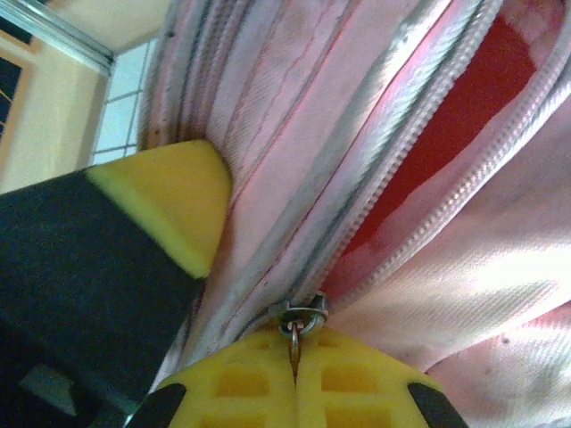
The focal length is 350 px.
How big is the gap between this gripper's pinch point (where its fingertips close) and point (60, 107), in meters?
0.756

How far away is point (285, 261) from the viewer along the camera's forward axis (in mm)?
80

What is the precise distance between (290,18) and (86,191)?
0.058 metres

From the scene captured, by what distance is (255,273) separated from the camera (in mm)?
82

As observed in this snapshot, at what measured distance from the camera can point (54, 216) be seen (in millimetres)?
67

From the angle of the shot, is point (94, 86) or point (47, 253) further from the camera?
point (94, 86)

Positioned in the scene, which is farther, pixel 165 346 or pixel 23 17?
pixel 23 17

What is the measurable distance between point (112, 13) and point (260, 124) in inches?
26.71

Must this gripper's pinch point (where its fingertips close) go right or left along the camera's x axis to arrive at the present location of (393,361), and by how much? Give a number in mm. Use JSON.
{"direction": "right", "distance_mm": 20}

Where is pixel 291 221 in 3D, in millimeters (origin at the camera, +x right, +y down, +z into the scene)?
(1, 1, 80)

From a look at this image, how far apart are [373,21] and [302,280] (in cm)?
5.6

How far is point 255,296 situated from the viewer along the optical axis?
3.26 inches

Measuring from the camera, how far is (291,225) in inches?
3.14

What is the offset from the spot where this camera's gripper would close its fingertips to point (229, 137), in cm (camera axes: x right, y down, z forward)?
(-1.7, -5.6, 0.3)

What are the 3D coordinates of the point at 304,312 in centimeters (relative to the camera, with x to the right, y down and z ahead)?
(0.4, 2.2, 8.1)

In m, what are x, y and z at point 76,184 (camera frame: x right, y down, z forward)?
(-0.041, -0.007, 0.069)

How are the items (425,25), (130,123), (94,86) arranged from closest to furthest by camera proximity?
(425,25) < (130,123) < (94,86)

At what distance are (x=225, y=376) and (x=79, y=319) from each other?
0.031m

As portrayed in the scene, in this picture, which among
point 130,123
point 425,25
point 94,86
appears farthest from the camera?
point 94,86

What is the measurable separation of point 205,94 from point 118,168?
0.103 feet

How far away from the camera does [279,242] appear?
0.080 m

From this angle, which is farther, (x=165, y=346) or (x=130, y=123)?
(x=130, y=123)

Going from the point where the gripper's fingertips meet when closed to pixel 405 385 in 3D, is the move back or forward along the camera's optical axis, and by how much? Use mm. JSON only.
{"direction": "back", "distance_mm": 31}

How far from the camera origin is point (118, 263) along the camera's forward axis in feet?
0.240

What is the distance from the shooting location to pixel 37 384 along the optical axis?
73 mm

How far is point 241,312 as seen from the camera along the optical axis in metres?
0.085
